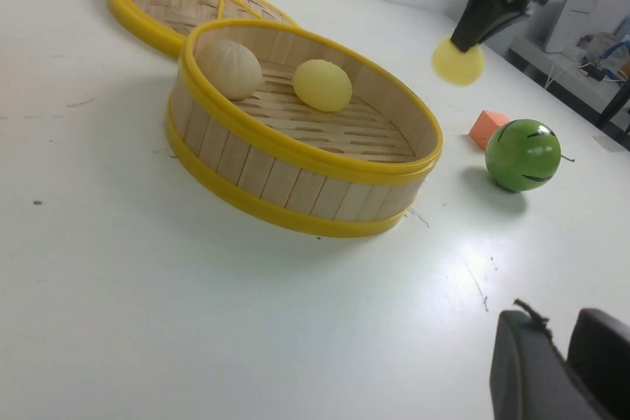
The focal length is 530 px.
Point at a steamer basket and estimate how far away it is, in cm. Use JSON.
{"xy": [321, 171], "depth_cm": 35.4}
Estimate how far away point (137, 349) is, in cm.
26.2
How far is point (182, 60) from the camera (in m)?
0.383
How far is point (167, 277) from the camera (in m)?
0.304
